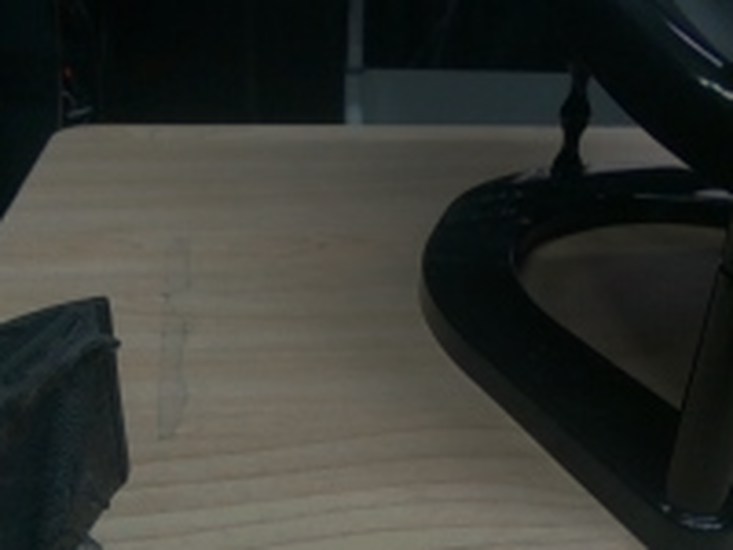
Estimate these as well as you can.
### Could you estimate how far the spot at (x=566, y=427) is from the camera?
It's 0.228 m away.

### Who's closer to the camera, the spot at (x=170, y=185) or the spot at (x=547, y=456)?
I'd say the spot at (x=547, y=456).

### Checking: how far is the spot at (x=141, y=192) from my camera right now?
Roughly 0.422 m from the viewpoint.

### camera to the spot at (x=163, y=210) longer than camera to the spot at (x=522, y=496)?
yes

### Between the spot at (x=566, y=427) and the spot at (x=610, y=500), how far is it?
That's roughly 0.026 m.

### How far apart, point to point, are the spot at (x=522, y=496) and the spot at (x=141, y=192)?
Just about 0.280 m.

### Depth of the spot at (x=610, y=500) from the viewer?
I'd estimate 0.209 m.

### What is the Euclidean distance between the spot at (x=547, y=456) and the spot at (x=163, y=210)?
Roughly 0.241 m in a straight line.

